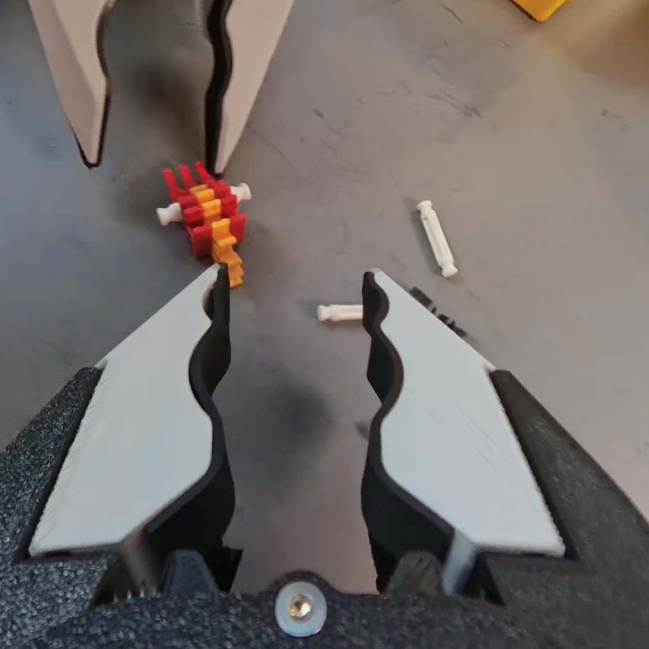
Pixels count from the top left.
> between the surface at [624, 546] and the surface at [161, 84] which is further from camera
the surface at [161, 84]
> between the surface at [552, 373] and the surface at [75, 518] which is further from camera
the surface at [552, 373]
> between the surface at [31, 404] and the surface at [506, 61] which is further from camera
the surface at [506, 61]
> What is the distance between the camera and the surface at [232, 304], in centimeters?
16.6 cm
